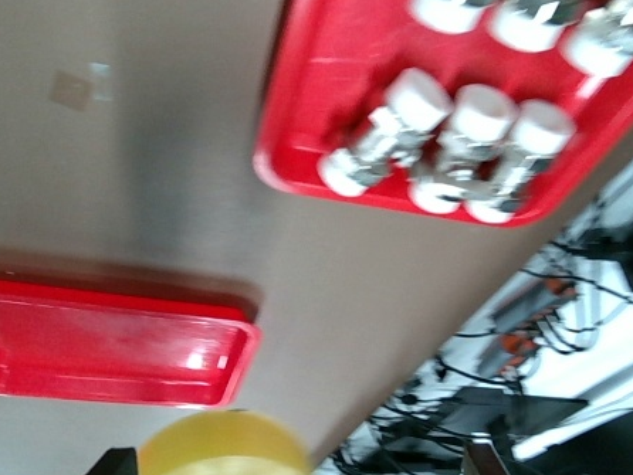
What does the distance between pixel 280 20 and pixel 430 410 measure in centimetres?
75.9

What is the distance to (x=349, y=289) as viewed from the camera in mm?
627

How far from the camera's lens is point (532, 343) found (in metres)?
0.733

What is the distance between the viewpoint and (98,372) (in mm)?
753

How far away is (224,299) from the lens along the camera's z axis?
25.00 inches

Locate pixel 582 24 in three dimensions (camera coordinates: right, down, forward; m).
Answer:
(0.164, -0.131, 0.332)

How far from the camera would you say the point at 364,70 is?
0.392m

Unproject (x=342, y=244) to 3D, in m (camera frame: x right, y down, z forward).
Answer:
(0.027, 0.007, 0.559)

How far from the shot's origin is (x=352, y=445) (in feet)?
3.530

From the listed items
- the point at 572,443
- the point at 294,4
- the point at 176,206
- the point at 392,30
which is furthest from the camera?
the point at 572,443

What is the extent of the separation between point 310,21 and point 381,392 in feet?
2.166

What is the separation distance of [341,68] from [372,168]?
7.5 centimetres

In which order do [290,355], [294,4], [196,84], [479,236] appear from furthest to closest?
[290,355] > [479,236] > [196,84] > [294,4]

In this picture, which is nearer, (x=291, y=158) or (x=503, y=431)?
(x=291, y=158)

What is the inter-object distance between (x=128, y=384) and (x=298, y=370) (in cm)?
23.7

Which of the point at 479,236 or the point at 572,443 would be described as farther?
the point at 572,443

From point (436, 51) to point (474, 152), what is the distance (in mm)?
79

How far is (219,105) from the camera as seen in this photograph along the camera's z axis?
1.364 ft

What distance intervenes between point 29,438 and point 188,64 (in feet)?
2.870

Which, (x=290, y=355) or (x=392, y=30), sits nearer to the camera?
(x=392, y=30)

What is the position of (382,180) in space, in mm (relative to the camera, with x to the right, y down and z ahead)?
(55, -47, 456)

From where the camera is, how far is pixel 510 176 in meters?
0.429

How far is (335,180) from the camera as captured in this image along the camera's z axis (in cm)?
42.3
